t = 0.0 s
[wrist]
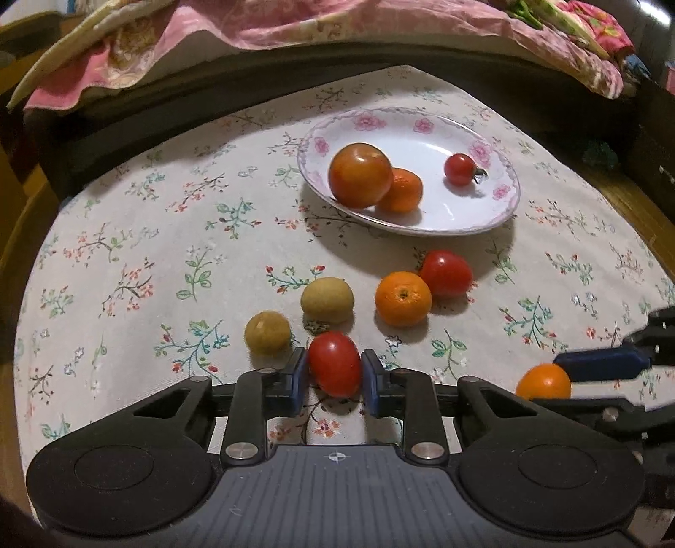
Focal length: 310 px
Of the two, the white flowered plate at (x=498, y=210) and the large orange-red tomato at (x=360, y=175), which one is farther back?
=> The white flowered plate
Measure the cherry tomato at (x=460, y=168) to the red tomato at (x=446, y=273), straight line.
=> Around 11.4 cm
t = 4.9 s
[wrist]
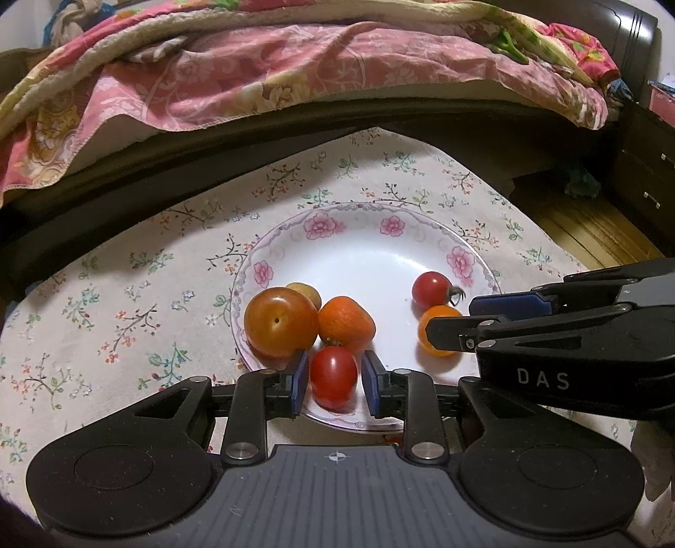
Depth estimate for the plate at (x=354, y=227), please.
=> Around 26.0 cm
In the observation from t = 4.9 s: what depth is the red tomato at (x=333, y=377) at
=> Around 15.9 cm
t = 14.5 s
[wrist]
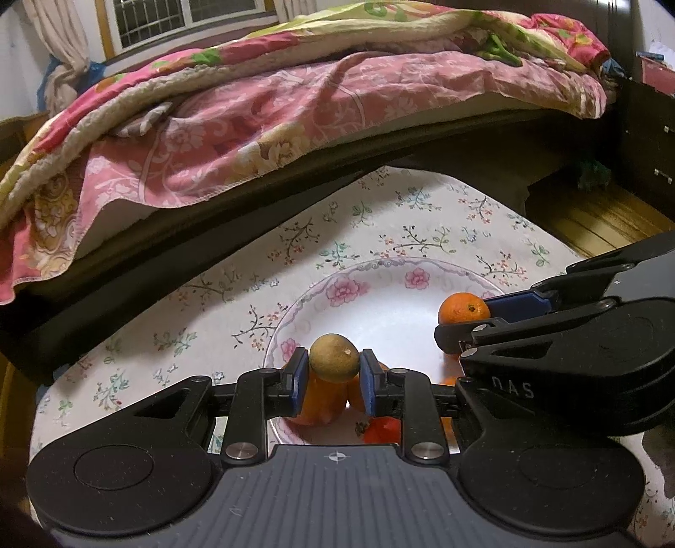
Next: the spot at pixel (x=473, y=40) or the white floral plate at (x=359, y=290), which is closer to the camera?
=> The white floral plate at (x=359, y=290)
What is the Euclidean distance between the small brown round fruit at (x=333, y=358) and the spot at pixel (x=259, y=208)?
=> Around 20.3 cm
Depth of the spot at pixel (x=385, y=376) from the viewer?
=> Around 11.9 cm
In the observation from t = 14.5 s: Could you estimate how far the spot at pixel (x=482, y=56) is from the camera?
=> Around 44.8 cm
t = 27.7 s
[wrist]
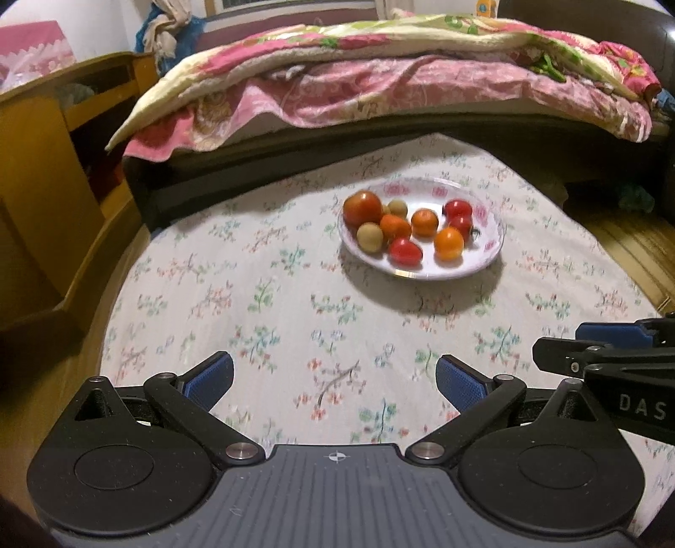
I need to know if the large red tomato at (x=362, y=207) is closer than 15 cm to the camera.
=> No
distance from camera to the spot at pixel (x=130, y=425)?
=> Around 6.0 cm
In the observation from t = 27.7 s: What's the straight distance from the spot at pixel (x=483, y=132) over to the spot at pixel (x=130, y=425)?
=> Around 63.7 cm
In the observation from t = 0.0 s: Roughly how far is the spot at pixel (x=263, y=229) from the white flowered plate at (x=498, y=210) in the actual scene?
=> Around 18.0 cm
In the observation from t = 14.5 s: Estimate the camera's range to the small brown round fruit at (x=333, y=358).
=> Around 14.8 cm
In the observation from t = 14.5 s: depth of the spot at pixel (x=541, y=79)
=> Around 44.0 cm
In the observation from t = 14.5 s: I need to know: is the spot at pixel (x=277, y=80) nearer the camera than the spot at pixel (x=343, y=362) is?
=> No
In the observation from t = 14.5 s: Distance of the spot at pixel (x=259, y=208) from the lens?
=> Around 30.0 cm
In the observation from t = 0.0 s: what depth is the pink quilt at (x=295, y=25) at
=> Around 26.5 cm
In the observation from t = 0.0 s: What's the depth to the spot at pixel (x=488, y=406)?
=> Around 7.3 cm
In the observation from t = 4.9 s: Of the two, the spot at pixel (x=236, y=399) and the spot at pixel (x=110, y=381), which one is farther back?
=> The spot at pixel (x=110, y=381)
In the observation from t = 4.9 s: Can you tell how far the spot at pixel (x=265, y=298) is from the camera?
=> Around 16.8 cm
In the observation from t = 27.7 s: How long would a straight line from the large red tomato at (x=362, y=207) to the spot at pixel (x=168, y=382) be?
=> Around 27.5 cm
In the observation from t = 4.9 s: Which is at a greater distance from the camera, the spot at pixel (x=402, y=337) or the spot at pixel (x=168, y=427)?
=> The spot at pixel (x=402, y=337)
